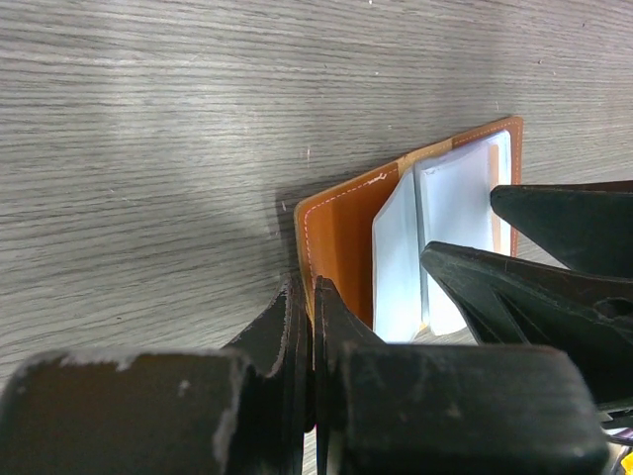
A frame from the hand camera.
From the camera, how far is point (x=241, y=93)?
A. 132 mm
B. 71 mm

A.

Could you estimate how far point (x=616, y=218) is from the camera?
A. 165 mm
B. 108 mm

A.

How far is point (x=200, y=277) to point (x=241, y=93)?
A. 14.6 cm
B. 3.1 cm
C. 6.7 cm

C.

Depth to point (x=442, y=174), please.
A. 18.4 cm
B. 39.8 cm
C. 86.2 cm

A.

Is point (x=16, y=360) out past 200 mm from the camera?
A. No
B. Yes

A.

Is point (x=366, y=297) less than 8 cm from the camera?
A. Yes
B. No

B.

